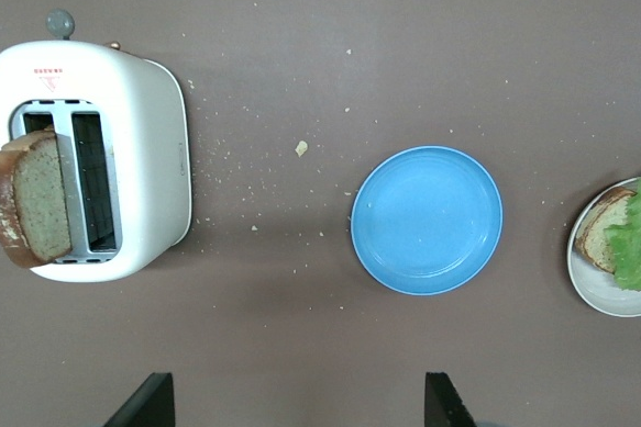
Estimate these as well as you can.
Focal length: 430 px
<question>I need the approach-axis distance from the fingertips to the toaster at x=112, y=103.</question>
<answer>approximately 0.224 meters</answer>
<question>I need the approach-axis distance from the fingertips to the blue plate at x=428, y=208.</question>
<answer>approximately 0.410 meters</answer>
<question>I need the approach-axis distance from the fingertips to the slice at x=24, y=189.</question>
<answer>approximately 0.173 meters</answer>
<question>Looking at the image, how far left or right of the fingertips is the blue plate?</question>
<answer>0.143 meters to the right</answer>
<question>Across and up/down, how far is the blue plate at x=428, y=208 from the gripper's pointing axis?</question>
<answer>0.143 meters to the right / 0.044 meters up</answer>
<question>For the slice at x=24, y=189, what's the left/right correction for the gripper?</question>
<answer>0.228 meters to the left</answer>
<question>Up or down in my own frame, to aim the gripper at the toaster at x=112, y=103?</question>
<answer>up</answer>
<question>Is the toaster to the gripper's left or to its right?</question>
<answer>left</answer>
